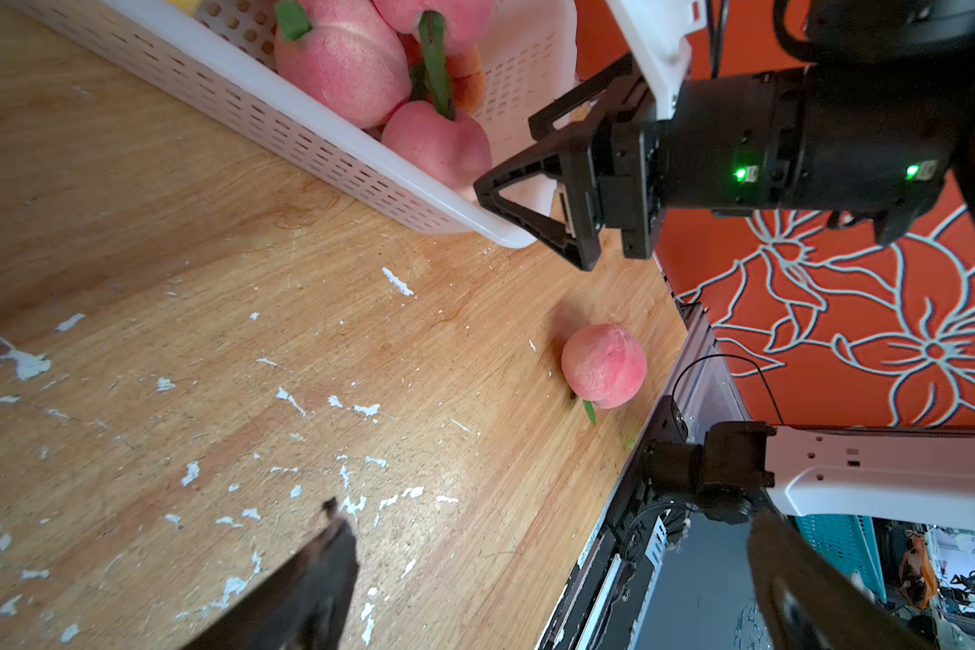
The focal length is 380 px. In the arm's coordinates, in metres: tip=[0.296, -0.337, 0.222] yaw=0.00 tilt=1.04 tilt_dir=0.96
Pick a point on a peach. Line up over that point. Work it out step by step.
Peach: at (603, 357)
Where the gripper would land: (314, 489)
Error right in the picture ≈ 0.214 m
Error up in the picture ≈ 0.102 m
Picture right, in the arm's axes = (cos(yaw), sin(yaw)) = (cos(0.00), sin(0.00)) = (1.000, 0.000)
Picture up, in the arm's axes = (-sin(yaw), cos(yaw)) = (0.000, 1.000)
Move = error right * picture right + error up * picture up = 0.214 * (1.000, 0.000) + 0.102 * (0.000, 1.000) = (0.214, 0.102) m
Goal = tip + move = (0.296, -0.337) + (0.214, 0.102) = (0.510, -0.235) m
Length of the move = sqrt(0.214^2 + 0.102^2) = 0.237 m
Lined up before moving (within 0.02 m)? 0.237 >= 0.02, so no
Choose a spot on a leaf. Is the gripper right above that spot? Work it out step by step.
Leaf: at (297, 24)
Where the gripper would land: (314, 489)
Error right in the picture ≈ -0.066 m
Error up in the picture ≈ 0.225 m
Picture right, in the arm's axes = (cos(yaw), sin(yaw)) = (cos(0.00), sin(0.00)) = (1.000, 0.000)
Picture up, in the arm's axes = (-sin(yaw), cos(yaw)) = (0.000, 1.000)
Move = error right * picture right + error up * picture up = -0.066 * (1.000, 0.000) + 0.225 * (0.000, 1.000) = (-0.066, 0.225) m
Goal = tip + move = (0.296, -0.337) + (-0.066, 0.225) = (0.230, -0.112) m
Length of the move = sqrt((-0.066)^2 + 0.225^2) = 0.234 m
Lined up (within 0.02 m)? 0.234 >= 0.02, so no
